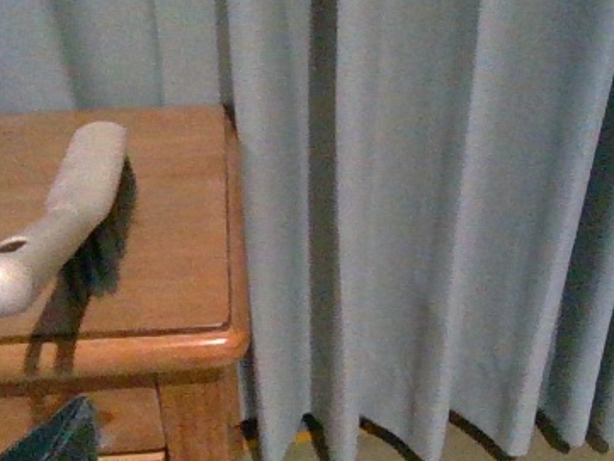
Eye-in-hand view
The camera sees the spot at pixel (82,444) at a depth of 0.095 meters.
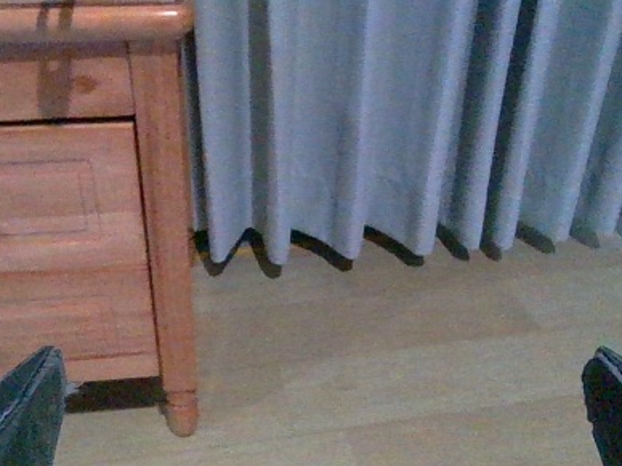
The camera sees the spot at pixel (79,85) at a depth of 0.515 meters.
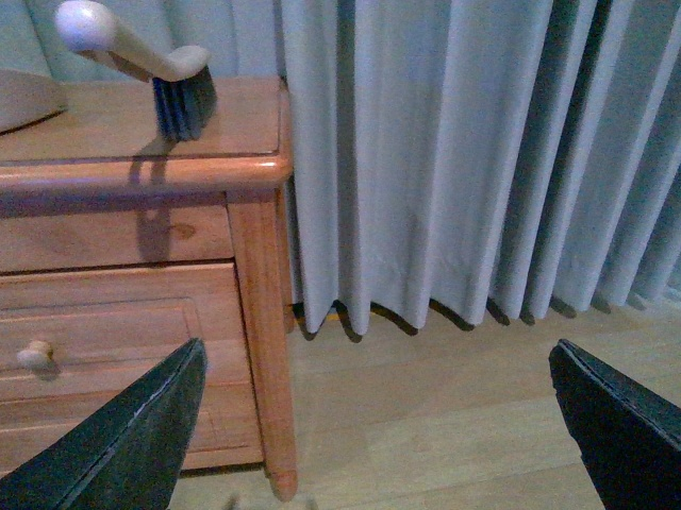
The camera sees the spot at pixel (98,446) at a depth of 0.067 meters.
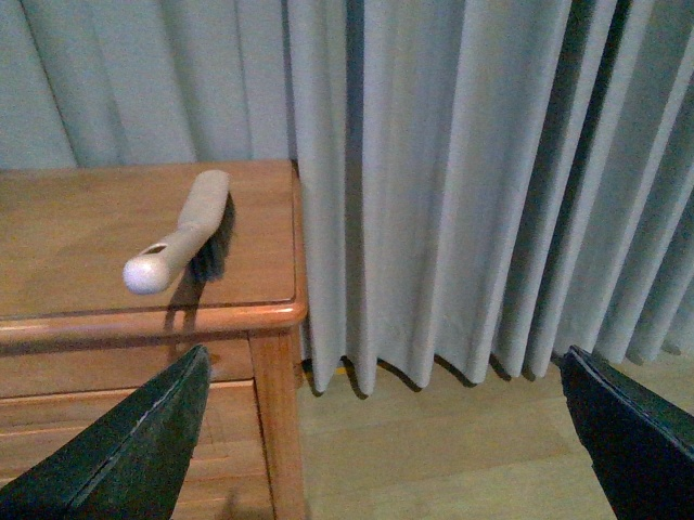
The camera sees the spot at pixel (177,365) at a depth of 0.091 meters.
